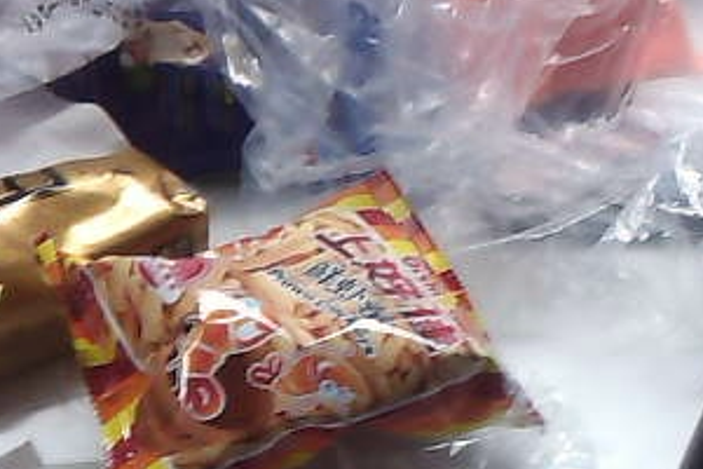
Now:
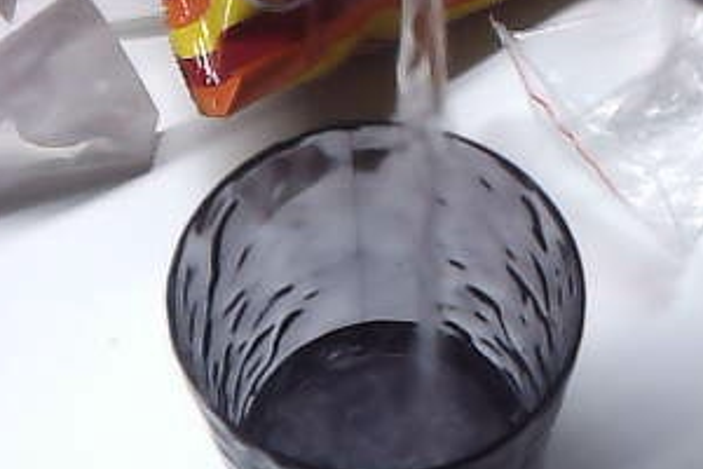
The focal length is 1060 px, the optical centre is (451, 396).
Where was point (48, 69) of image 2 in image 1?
out of view
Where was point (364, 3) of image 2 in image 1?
[260, 467]
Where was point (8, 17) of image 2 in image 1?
out of view
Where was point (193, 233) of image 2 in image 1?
out of view
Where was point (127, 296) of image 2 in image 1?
out of view
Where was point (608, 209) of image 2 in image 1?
out of view
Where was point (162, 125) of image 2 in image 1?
out of view
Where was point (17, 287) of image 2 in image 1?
out of view
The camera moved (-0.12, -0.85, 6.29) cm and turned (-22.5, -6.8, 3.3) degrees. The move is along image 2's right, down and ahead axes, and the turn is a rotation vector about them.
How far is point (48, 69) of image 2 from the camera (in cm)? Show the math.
Same point in image 1: out of view, so can't triangulate
Depth by eye ≈ 29.1 cm
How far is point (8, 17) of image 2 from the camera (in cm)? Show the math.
Same point in image 1: out of view, so can't triangulate
Depth by eye ≈ 33.8 cm
